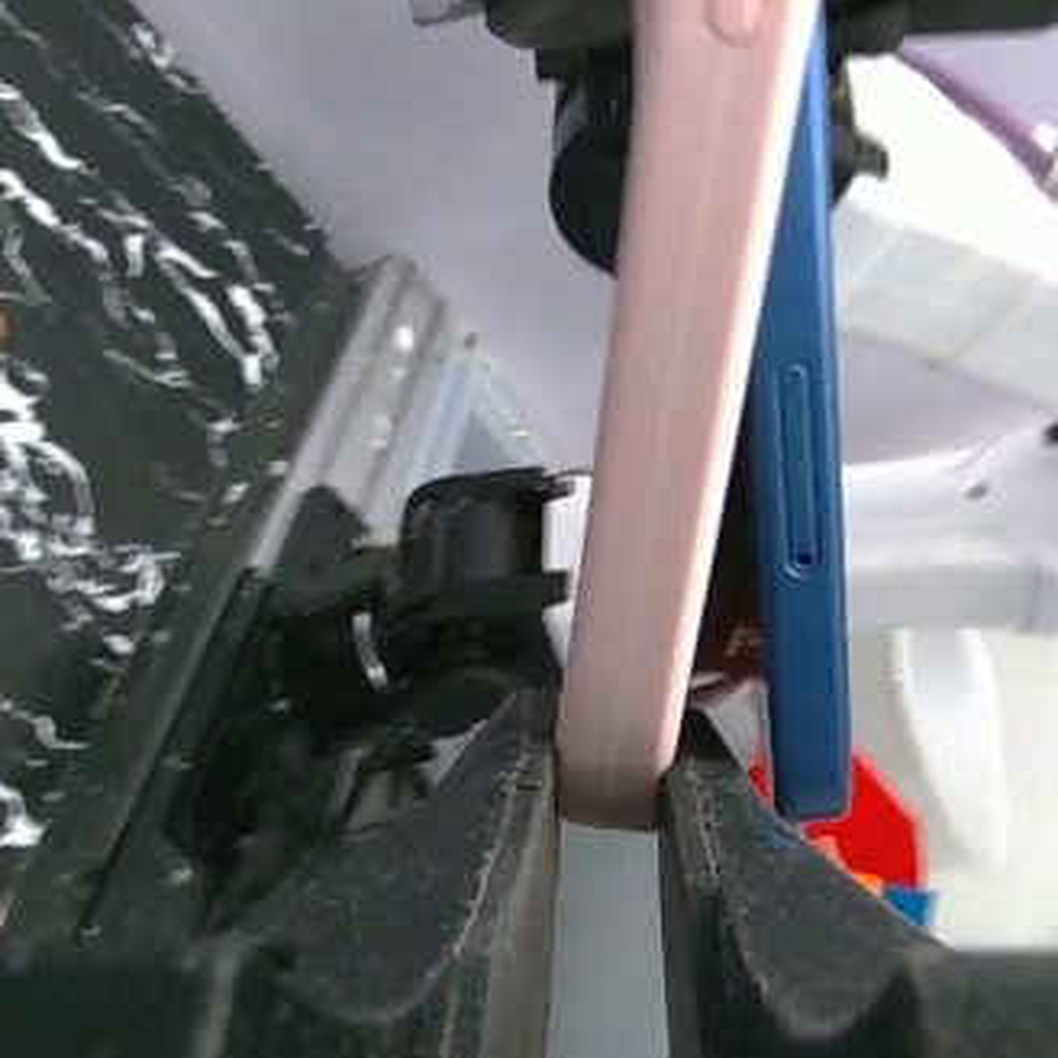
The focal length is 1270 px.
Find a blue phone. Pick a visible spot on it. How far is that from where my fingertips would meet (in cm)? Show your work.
Where the fingertips would meet: at (605, 729), depth ≈ 14.9 cm
Blue phone: at (801, 433), depth ≈ 12.9 cm
Ahead = object depth - fingertip depth = 12.9 - 14.9 = -2.0 cm
Right of the fingertips ≈ 2.0 cm
Down from the fingertips ≈ -3.3 cm
Distance = √(ahead² + right² + down²) = √((-2.0)² + 2.0² + (-3.3)²) = 4.3 cm
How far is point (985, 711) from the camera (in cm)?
136.3
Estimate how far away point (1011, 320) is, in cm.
34.1
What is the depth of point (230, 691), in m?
0.509
